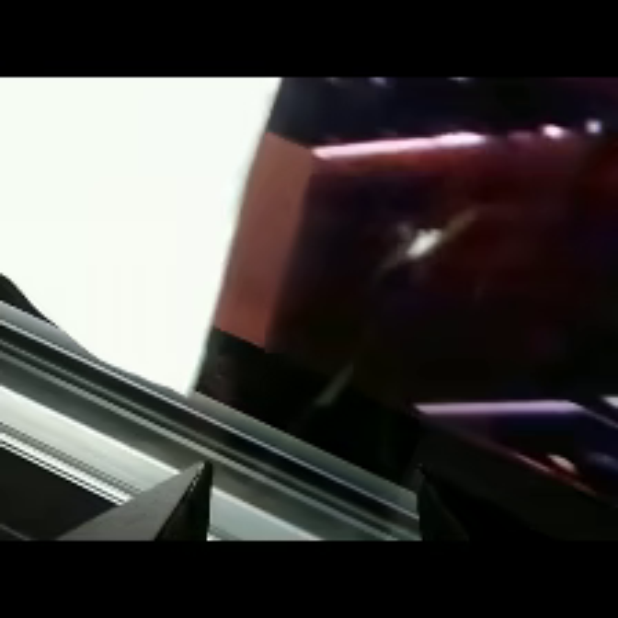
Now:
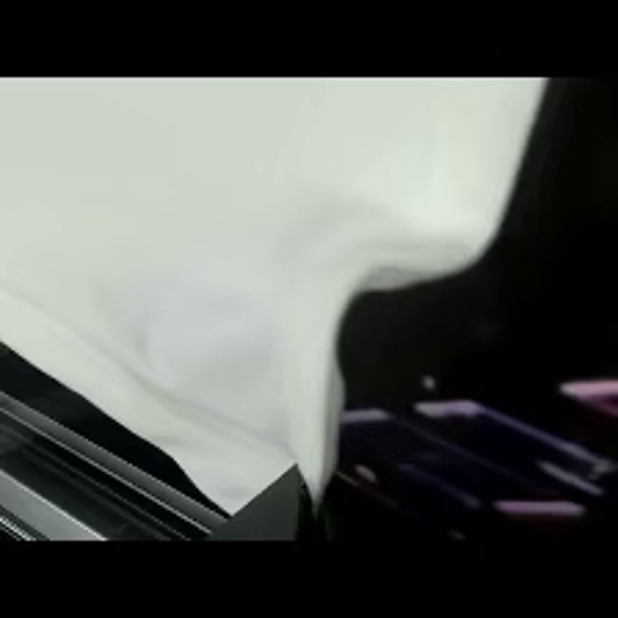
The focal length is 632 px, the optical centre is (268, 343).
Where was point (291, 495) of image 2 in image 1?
on the gripper
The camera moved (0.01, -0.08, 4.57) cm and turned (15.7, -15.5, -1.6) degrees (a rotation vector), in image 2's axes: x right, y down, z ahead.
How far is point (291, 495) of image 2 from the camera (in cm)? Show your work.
In image 1: it moves with the camera, so can't triangulate
Depth by eye ≈ 16.3 cm
